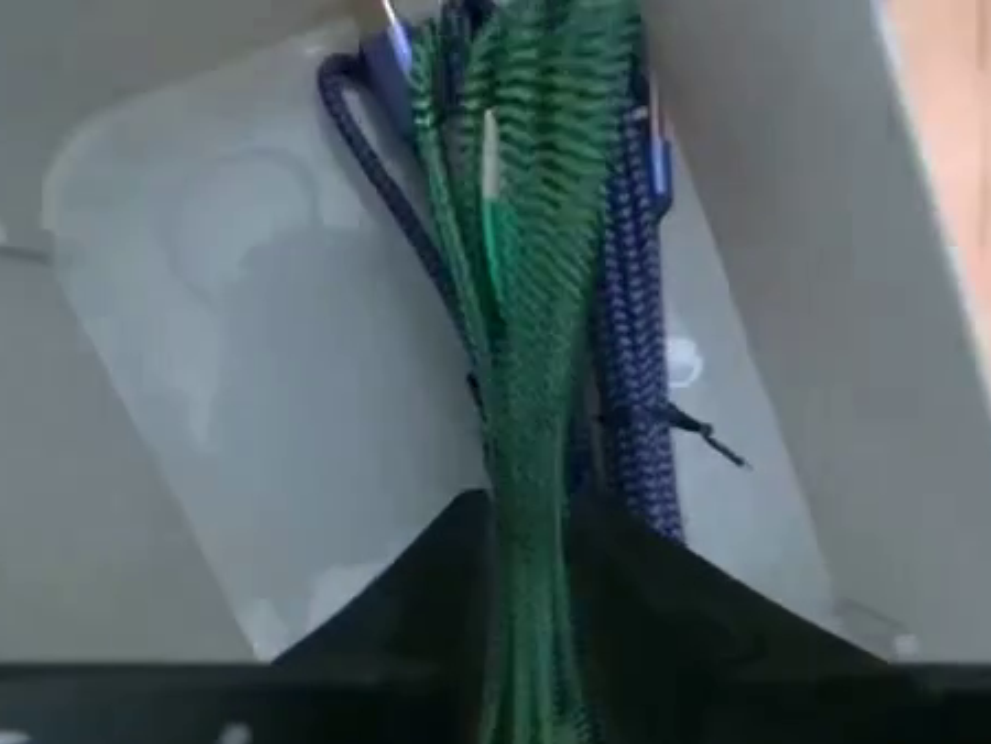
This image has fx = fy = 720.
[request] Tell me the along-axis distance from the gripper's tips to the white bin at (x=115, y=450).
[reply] roughly 1.1 inches
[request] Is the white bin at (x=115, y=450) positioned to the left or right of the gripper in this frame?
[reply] left
